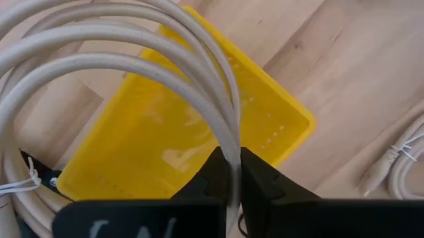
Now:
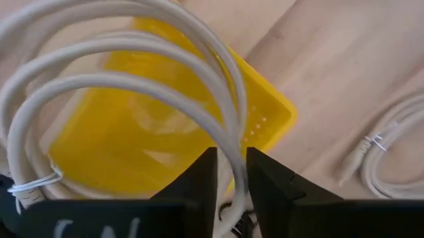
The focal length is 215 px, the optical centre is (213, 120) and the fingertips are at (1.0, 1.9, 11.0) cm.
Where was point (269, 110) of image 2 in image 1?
[286, 118]
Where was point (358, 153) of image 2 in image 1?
[384, 163]
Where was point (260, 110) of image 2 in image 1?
[277, 117]
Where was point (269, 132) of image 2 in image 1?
[286, 140]
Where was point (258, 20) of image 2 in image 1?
[278, 30]
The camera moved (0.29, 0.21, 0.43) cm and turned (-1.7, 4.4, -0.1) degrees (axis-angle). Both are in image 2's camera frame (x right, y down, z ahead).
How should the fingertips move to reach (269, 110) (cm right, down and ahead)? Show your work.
In image 1: (286, 118)
Lens distortion: small
Corrected for the turn = (286, 118) rotated by (1.7, -4.4, 0.1) degrees = (268, 112)
Shift in y = 112 - 110 = 2 px, too small to triangulate
Depth: about 15.1 cm
Right of the camera = (x - centre x) * depth / focal length = (269 - 213) * 15.1 / 215 = 3.9 cm
Down from the camera = (y - centre y) * depth / focal length = (110 - 120) * 15.1 / 215 = -0.7 cm
Offset = (right, down, depth) - fingertips = (3.9, -0.7, 15.1) - (1.0, 1.9, 11.0) = (2.9, -2.6, 4.1) cm
Between the fingers? no
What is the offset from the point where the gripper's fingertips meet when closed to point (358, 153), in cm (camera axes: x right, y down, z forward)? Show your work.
In image 1: (384, 163)
Lens distortion: small
Corrected for the turn = (384, 163) rotated by (1.7, -4.4, 0.1) degrees = (358, 155)
Shift in y = 155 - 153 = 2 px, too small to triangulate
Depth: about 22.6 cm
Right of the camera = (x - centre x) * depth / focal length = (358 - 213) * 22.6 / 215 = 15.2 cm
Down from the camera = (y - centre y) * depth / focal length = (153 - 120) * 22.6 / 215 = 3.5 cm
Offset = (right, down, depth) - fingertips = (15.2, 3.5, 22.6) - (1.0, 1.9, 11.0) = (14.2, 1.6, 11.6) cm
Between the fingers? no
